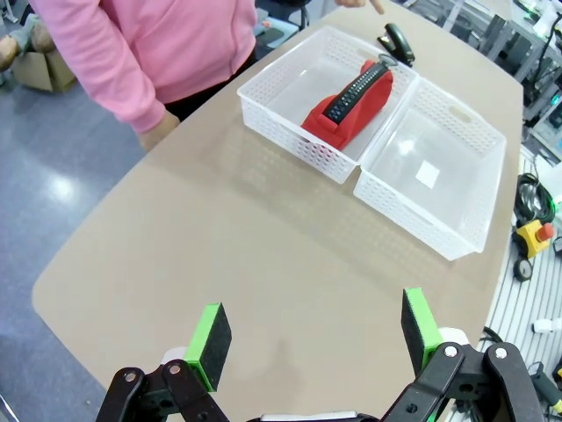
Of point [336, 141] and point [478, 402], the one nearer the lens is point [478, 402].
The nearer to the camera, of point [336, 58] and point [284, 236], is point [284, 236].
The scene depth at the baskets near [299, 141] is 46.3 cm.
Point [364, 238] and point [34, 112] differ in depth, and the closer of them is point [364, 238].
The straight-line distance between the baskets near [299, 141] and point [478, 402] is 42.3 cm.
From where the picture was taken, point [392, 127] is about 51.6 cm away.
The segment joining point [284, 236] and point [34, 112] has a length of 214.5 cm.
